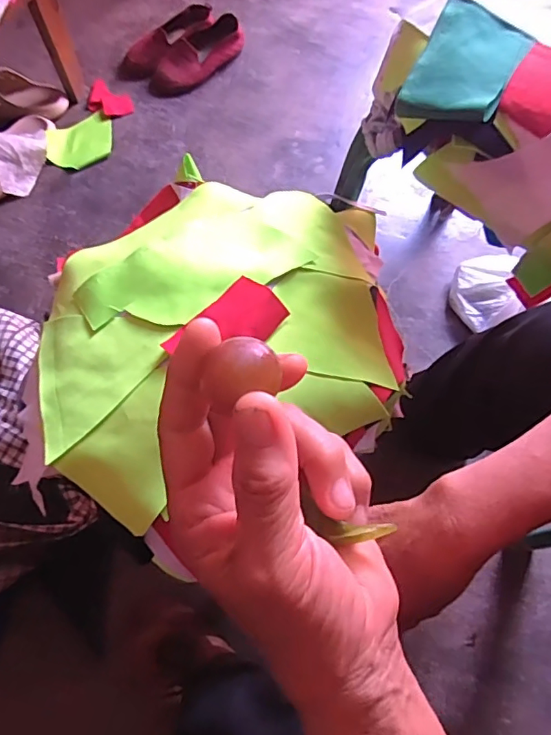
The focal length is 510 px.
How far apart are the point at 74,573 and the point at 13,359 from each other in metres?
0.306

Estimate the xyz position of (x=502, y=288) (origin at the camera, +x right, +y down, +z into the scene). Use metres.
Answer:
(0.357, -0.127, 0.830)

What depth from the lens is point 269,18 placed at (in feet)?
3.798

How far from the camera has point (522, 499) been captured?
30.7 centimetres

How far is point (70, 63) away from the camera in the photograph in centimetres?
96.1

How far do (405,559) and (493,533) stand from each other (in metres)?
0.056

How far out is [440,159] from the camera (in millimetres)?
437

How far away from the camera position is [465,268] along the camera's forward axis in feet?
2.818

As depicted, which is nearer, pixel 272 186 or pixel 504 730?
pixel 504 730

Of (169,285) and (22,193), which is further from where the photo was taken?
(22,193)

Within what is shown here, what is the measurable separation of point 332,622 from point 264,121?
1047 millimetres

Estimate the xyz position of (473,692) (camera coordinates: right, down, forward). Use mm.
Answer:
(245, 405, 657)

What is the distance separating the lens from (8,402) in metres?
0.667

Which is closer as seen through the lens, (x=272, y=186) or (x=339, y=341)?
(x=339, y=341)

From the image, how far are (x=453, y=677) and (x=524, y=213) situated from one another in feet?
1.863

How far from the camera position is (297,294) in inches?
18.13

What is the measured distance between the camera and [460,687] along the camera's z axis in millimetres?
658

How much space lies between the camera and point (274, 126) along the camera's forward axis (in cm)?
102.9

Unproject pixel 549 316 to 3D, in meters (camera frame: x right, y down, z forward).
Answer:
(0.199, -0.038, 0.385)

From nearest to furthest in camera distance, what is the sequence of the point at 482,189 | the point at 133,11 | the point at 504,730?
the point at 482,189 < the point at 504,730 < the point at 133,11

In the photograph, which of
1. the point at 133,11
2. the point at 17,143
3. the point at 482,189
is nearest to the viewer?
the point at 482,189

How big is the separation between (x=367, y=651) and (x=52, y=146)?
1028 mm

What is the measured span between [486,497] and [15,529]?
53.1cm
